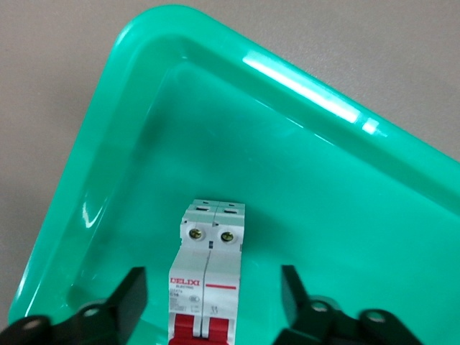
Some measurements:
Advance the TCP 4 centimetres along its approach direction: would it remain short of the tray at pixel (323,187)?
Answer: no
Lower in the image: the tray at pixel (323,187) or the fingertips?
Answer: In the image, the fingertips appear lower than the tray at pixel (323,187).
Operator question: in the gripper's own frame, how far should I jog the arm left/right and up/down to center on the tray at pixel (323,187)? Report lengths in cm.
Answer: You'd move 7.3 centimetres to the right and 4.8 centimetres up.
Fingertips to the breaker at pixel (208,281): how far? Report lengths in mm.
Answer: 26 millimetres, roughly.
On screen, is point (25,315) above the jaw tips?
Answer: No.
